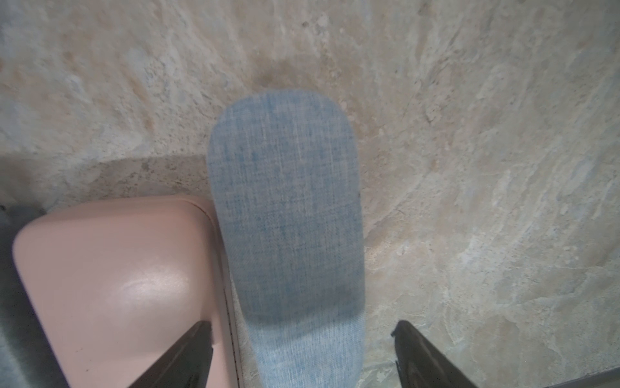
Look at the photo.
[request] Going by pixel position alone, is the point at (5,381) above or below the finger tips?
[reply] below
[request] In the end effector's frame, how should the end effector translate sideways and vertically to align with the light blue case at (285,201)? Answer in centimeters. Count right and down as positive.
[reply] (-0.7, -5.2)
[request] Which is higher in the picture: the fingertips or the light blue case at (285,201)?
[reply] the light blue case at (285,201)
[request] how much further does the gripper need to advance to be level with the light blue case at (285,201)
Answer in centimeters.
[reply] 1.1
